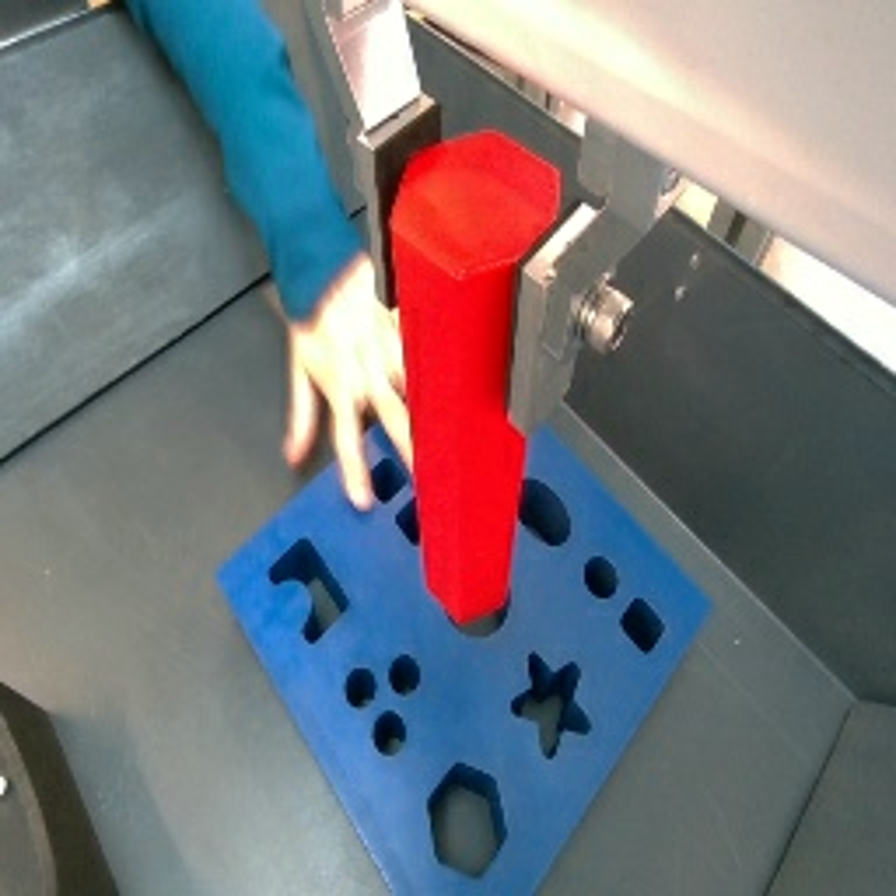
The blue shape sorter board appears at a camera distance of 306mm.
